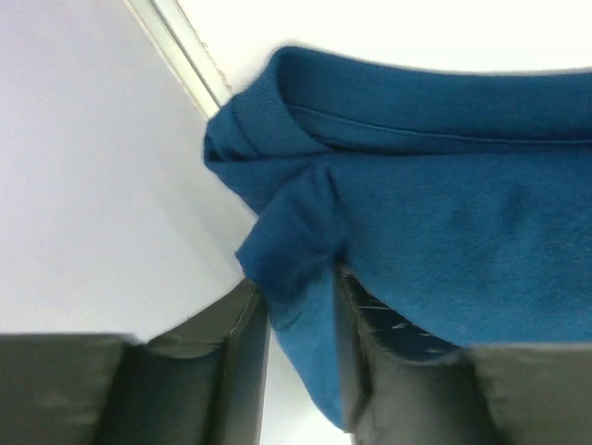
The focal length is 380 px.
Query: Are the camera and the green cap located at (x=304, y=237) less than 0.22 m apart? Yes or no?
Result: I'd need a view that shows the green cap, and this one doesn't.
Query: Is there a navy blue t-shirt in this image? Yes or no?
Result: Yes
